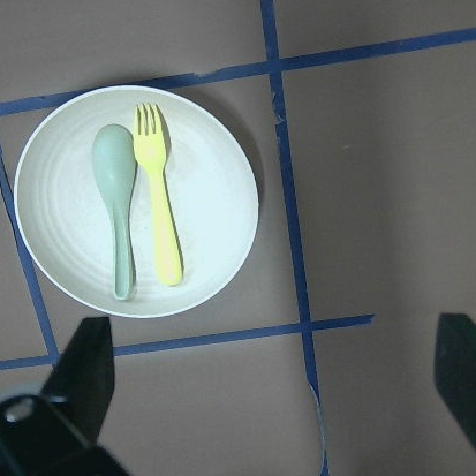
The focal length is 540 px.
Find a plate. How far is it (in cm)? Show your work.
Position in the image: (213, 194)
Endpoints: (15, 201), (257, 201)
Apparent size = 257 - 15 = 242 px
Physical size ~ 19.8 cm
Depth = focal length * physical size / apparent size = 540 * 19.8 / 242 = 44.2 cm
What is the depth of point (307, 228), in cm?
47.2
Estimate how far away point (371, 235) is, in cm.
47.2
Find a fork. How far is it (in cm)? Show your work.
Position in the image: (149, 144)
Endpoints: (143, 103), (170, 285)
Apparent size = sqrt((170 - 143)**2 + (285 - 103)**2) = 184 px
Physical size ~ 15.8 cm
Depth = focal length * physical size / apparent size = 540 * 15.8 / 184 = 46.4 cm
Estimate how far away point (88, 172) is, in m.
0.46
